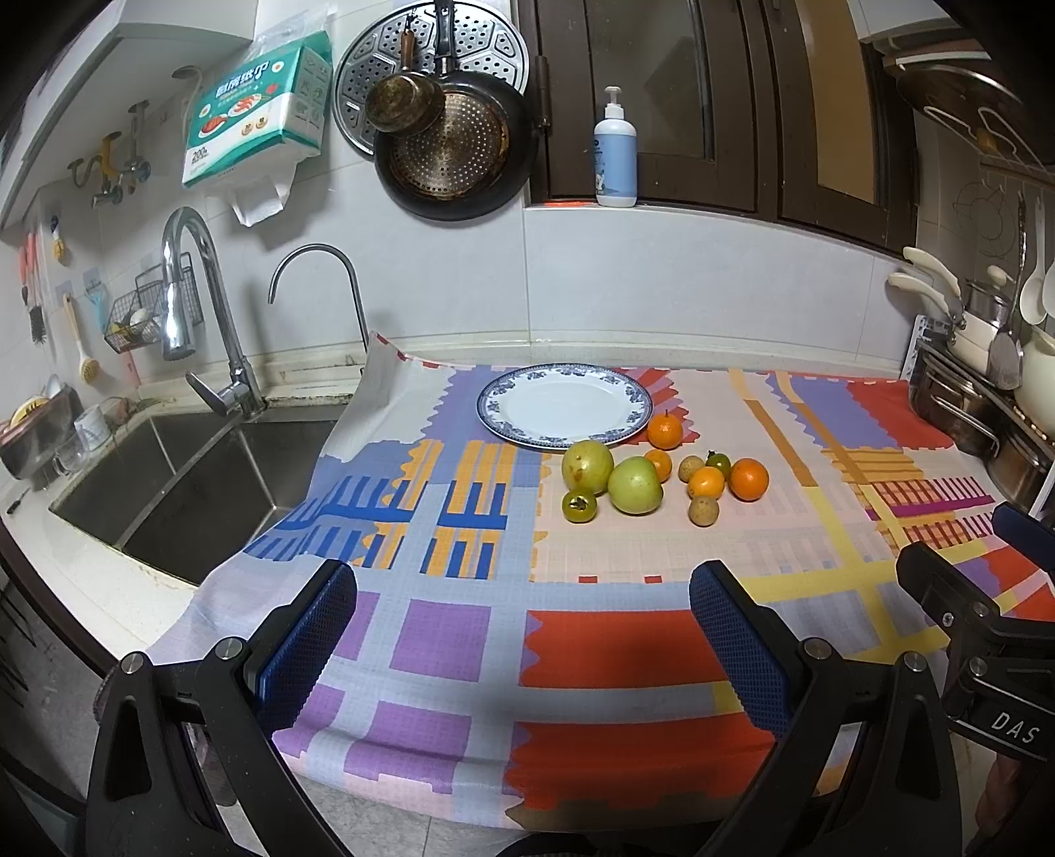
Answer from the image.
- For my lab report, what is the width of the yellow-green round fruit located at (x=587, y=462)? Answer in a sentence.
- A grasp on the yellow-green round fruit located at (x=587, y=462) requires a jaw opening of about 4.5 cm.
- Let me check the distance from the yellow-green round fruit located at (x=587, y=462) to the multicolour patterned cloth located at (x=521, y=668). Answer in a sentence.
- The distance of the yellow-green round fruit located at (x=587, y=462) from the multicolour patterned cloth located at (x=521, y=668) is about 18.2 cm.
